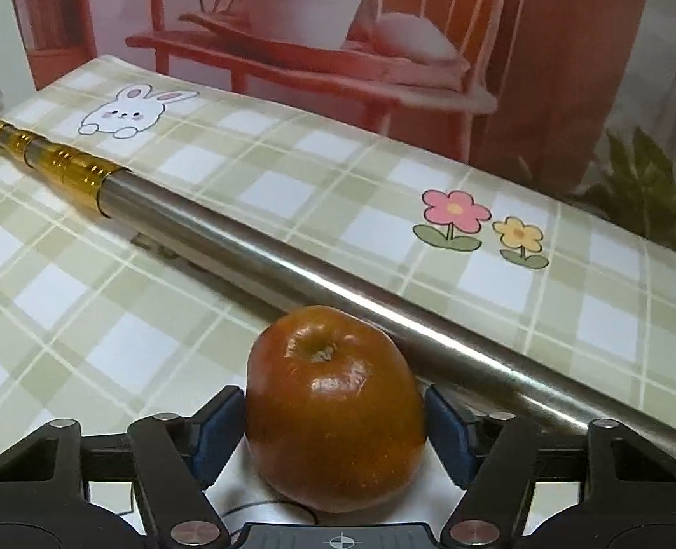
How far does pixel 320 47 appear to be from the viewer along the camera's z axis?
455mm

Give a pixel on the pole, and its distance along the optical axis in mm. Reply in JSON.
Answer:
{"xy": [295, 277], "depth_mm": 195}

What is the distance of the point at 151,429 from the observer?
0.087 meters

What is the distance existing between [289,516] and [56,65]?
2.377ft

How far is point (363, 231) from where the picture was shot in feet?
0.816

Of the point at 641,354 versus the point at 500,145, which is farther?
the point at 500,145

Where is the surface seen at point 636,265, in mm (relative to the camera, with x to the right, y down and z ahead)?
(179, -6, 245)

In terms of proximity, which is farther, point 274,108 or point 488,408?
point 274,108

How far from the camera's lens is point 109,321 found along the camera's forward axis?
20.3 centimetres

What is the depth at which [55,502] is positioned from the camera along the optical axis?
0.185 ft

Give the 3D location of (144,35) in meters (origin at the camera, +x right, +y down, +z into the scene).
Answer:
(-0.246, -0.305, 0.515)

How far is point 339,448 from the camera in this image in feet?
0.374

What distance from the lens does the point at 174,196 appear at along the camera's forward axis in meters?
0.222

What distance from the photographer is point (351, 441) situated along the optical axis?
0.374ft

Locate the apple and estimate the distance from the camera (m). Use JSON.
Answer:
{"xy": [337, 412], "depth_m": 0.115}

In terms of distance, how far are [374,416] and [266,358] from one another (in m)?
0.034

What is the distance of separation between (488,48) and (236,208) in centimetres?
29.7

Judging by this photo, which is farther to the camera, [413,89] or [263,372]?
[413,89]

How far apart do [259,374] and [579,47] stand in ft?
1.316
